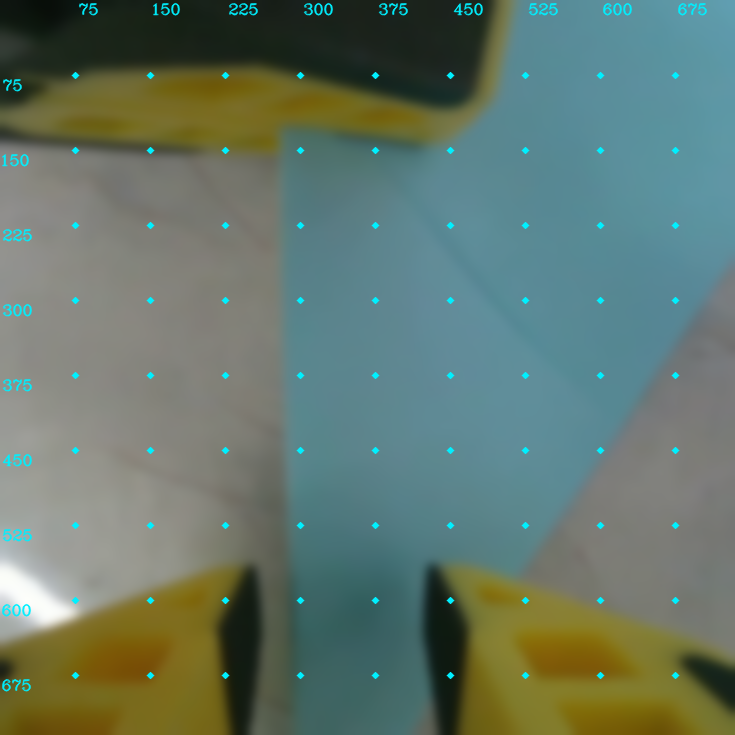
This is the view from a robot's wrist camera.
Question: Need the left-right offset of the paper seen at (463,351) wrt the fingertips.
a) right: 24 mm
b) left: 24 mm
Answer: a)

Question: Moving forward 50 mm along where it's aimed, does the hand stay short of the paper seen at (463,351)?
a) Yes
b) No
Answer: b)

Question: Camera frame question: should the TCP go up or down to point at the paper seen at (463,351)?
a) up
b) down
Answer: a)

